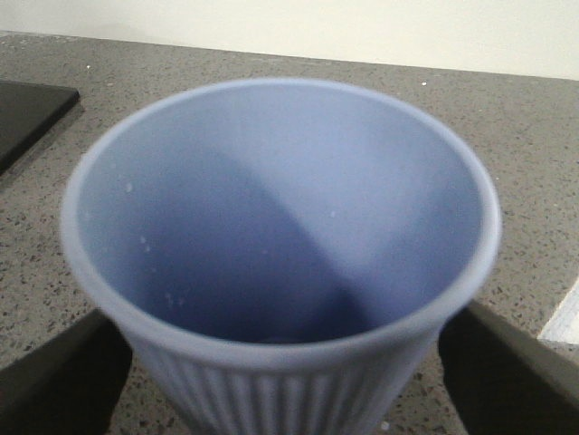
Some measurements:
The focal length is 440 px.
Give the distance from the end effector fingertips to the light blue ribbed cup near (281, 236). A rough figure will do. Roughly 3 cm.
